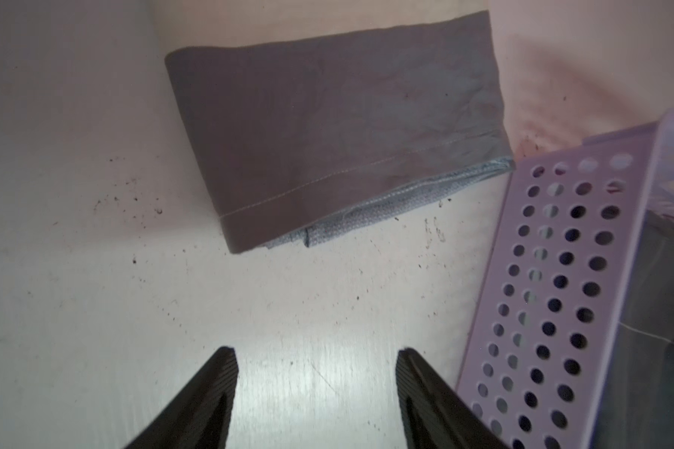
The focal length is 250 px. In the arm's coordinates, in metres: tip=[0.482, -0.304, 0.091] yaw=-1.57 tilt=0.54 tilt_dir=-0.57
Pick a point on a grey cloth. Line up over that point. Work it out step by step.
Grey cloth: at (338, 130)
Going straight down, the gripper lands at: (281, 302)
Offset right in the picture ≈ 0.030 m
Offset up in the picture ≈ 0.099 m
Picture right, in the arm's axes = (cos(yaw), sin(yaw)) = (cos(-1.57), sin(-1.57)) = (0.001, -1.000)
Picture up, in the arm's axes = (-sin(yaw), cos(yaw)) = (1.000, 0.001)
Move = offset right × picture right + offset up × picture up = 0.030 × (0.001, -1.000) + 0.099 × (1.000, 0.001) = (0.099, -0.030) m
Target = tip + move = (0.482, -0.304) + (0.099, -0.030) = (0.581, -0.334) m
Length of the move = √(0.099² + (-0.030)²) = 0.103 m
Lined up to begin with (within 0.02 m)? 0.103 ≥ 0.02, so no
